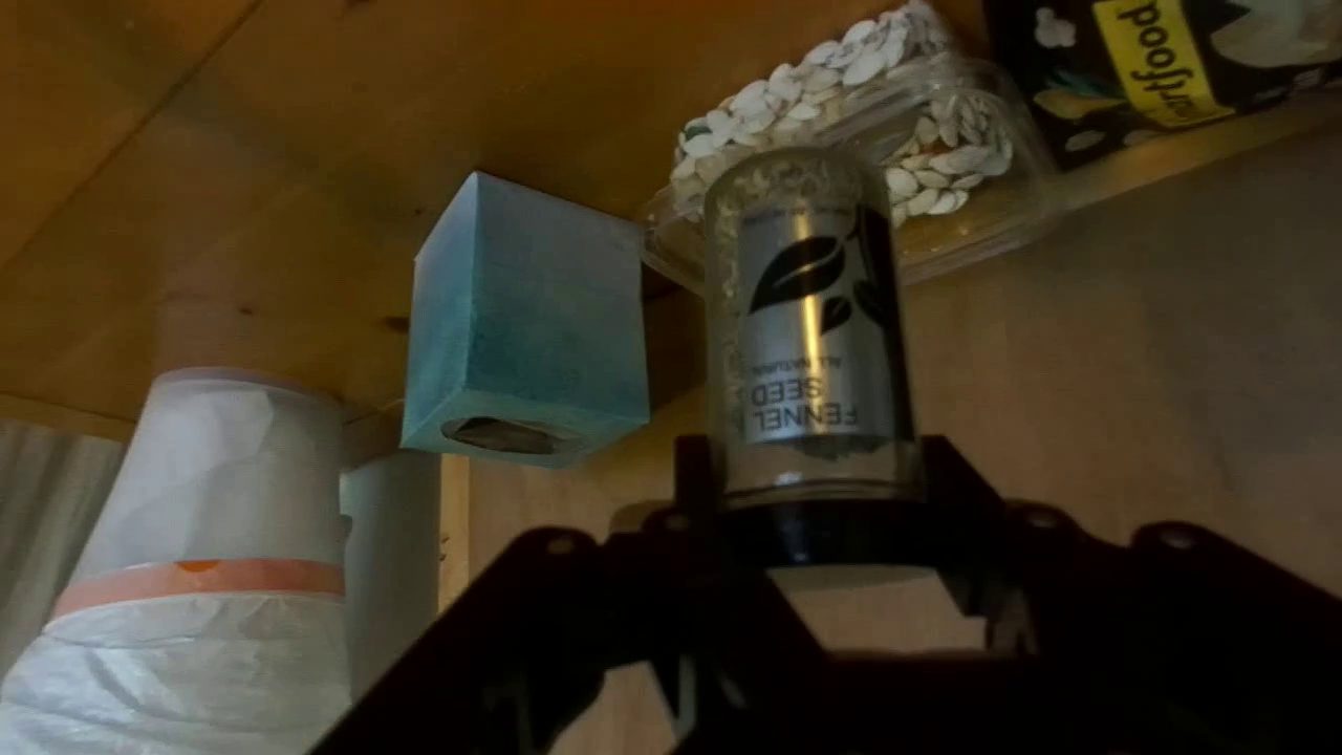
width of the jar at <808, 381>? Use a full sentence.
To fit around the jar at <808, 381>, the fingers should spread 4.0 centimeters.

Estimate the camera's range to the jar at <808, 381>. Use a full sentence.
From where the picture was taken, the jar at <808, 381> is about 14.9 centimeters away.

